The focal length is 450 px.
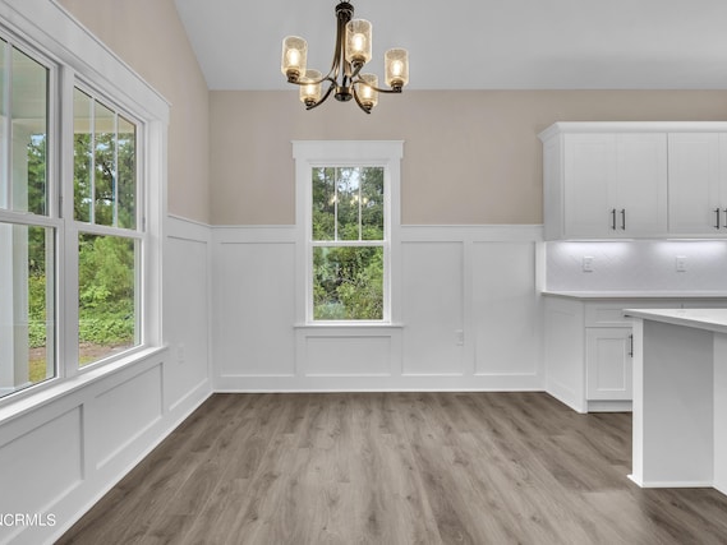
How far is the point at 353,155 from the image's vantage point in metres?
4.29

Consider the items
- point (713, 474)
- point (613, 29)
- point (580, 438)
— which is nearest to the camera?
point (713, 474)

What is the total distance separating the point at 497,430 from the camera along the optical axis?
130 inches

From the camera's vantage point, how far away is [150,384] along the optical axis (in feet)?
9.48

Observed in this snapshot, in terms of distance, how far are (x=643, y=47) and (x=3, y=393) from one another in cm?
507

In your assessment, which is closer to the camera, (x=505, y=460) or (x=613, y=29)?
(x=505, y=460)

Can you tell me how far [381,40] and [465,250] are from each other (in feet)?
6.63

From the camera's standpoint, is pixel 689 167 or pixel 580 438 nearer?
pixel 580 438

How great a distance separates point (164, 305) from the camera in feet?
10.3

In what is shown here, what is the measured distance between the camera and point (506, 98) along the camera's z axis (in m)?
4.35

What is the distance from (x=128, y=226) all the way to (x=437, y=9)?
9.52 ft

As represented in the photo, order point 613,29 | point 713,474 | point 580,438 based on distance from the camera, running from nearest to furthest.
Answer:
1. point 713,474
2. point 580,438
3. point 613,29

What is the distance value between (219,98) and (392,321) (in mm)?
2714

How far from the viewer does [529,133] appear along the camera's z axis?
4.36 m

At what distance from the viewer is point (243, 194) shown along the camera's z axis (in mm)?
4298

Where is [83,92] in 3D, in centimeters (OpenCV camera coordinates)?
(-149, -96, 234)

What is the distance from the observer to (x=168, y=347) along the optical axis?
122 inches

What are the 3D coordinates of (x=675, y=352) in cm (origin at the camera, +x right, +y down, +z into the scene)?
(168, 43, 247)

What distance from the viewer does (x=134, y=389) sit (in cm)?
268

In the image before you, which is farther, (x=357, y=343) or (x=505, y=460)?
(x=357, y=343)

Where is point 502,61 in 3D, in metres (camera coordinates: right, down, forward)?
(1.25, -1.90, 4.08)

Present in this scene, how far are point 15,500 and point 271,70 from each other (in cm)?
366

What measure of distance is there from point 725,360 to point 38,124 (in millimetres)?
3517
